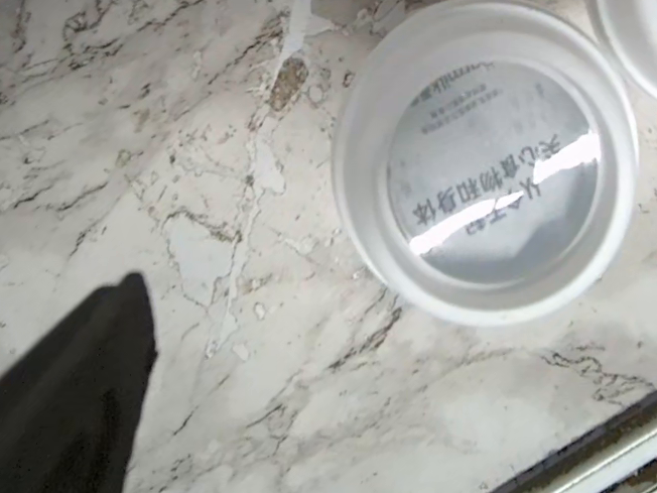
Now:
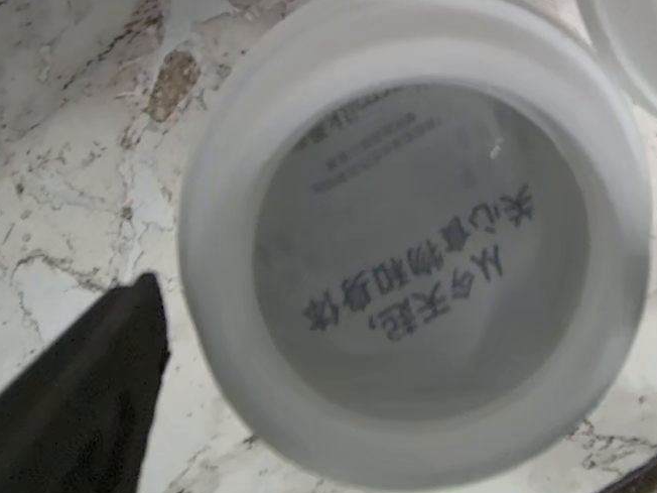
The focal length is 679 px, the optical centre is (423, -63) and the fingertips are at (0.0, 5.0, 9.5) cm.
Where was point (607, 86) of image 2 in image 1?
[609, 66]
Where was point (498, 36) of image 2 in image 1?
[541, 33]
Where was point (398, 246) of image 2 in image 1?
[473, 171]
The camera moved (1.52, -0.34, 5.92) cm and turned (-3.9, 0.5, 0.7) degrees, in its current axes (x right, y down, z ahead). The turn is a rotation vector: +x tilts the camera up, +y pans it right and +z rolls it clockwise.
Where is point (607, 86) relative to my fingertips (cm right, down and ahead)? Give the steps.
Same point in image 1: (609, 66)
Lens distortion: small
Corrected for the turn = (609, 66) rotated by (3.9, -0.5, -0.7) degrees = (602, 16)
Disparity in y = 16 − 86 = -70 px
Pixels from centre = 16 − (-63) = 79 px
Depth = (focal length × move down − pixels from centre × move ahead) / disparity = (679 × (-0.34) − 79 × 5.92) / (-70) = (-230.86 − 467.68) / (-70) = -698.54 / (-70) = 10.0 cm
Right of the camera ≈ 2.7 cm
Down from the camera ≈ 2.0 cm
From the fingertips = (right, down, depth) − fingertips = (2.7, 2.0, 10.0) − (0.0, 5.0, 9.5) = (2.7, -3.0, 0.5) cm
Is that point where the fingertips would close? no
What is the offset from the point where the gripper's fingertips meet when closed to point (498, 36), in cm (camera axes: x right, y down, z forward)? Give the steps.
Same point in image 1: (541, 33)
Lens distortion: small, but non-square pixels can throw off triangulation
Depth ≈ 9.0 cm
Right of the camera = (x − centre x) × depth / focal length = (498 − 423) × 9.0 / 679 = 1.0 cm
Down from the camera = (y − centre y) × depth / focal length = (36 − (-63)) × 9.0 / 679 = 1.3 cm
From the fingertips = (right, down, depth) − fingertips = (1.0, 1.3, 9.0) − (0.0, 5.0, 9.5) = (1.0, -3.7, -0.5) cm
Is that point where the fingertips would close? no
